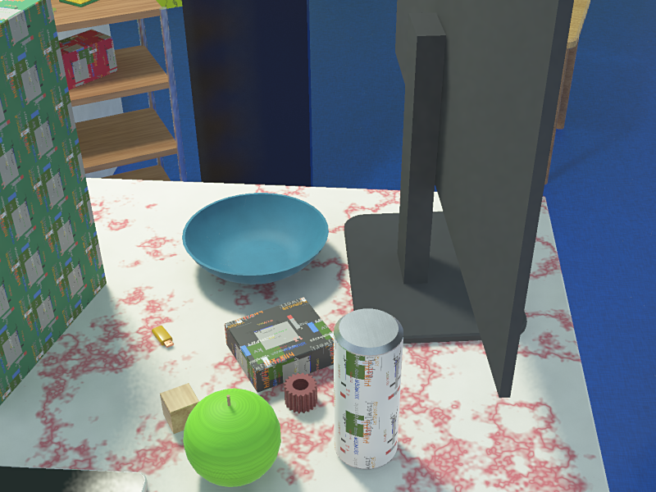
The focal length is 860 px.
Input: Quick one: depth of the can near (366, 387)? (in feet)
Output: About 2.1 ft
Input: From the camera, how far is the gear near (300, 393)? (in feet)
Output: About 2.5 ft
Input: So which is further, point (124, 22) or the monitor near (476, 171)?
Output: Point (124, 22)
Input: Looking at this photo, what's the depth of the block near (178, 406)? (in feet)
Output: About 2.4 ft
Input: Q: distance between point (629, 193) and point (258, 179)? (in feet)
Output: About 3.7 ft
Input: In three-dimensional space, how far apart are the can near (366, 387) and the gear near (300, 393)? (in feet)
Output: About 0.4 ft
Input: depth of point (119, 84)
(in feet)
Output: About 5.7 ft
